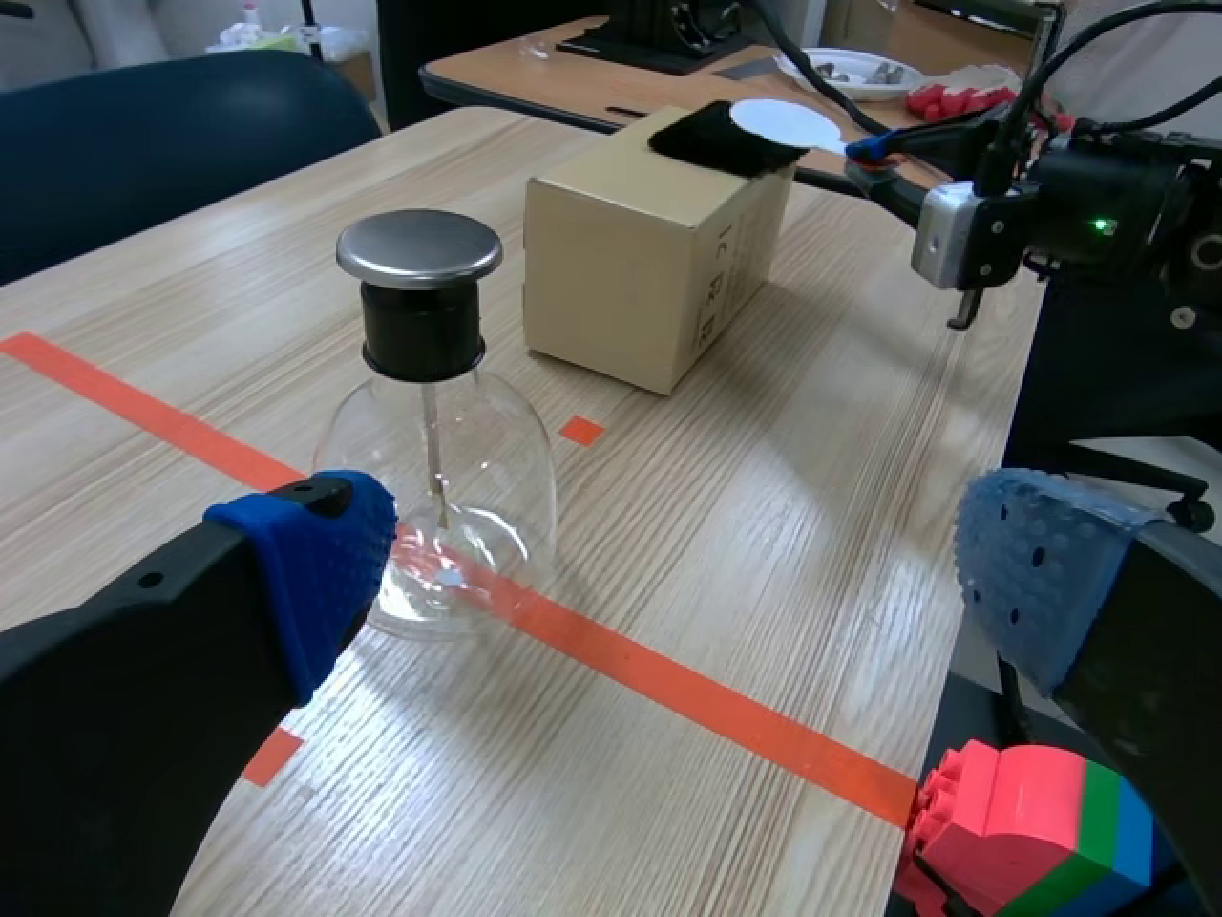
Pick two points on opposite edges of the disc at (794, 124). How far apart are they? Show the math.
Actual size ~ 6.8 cm
Endpoints: (729, 111), (841, 135)
Size in pixels = sqrt((841 - 729)**2 + (135 - 111)**2) = 115 px
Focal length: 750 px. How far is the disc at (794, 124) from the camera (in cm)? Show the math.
Depth = focal length * actual size / size in pixels = 750 * 6.8 / 115 = 44.3 cm
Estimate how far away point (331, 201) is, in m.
0.597
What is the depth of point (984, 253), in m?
0.338
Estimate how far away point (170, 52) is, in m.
2.224
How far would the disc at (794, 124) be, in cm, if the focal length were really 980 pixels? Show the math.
Depth = focal length * actual size / size in pixels = 980 * 6.8 / 115 = 57.9 cm
